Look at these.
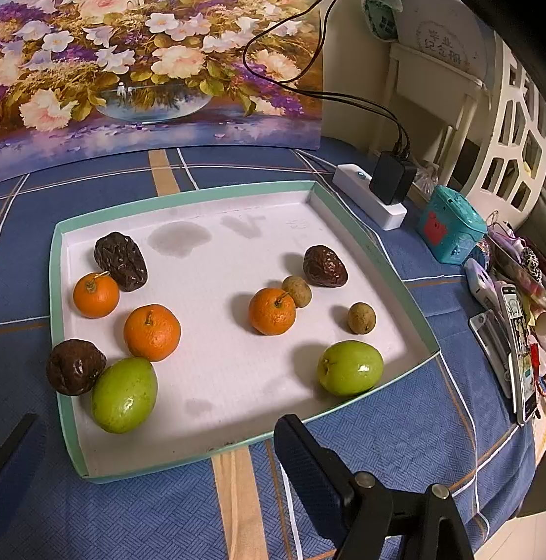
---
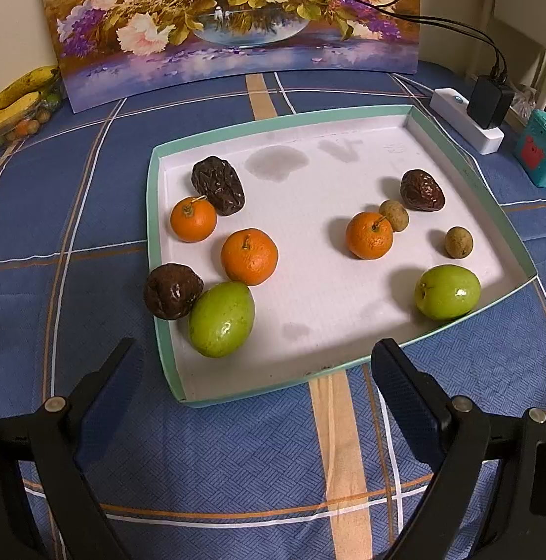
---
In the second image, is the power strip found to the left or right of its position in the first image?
right
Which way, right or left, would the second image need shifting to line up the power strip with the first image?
left
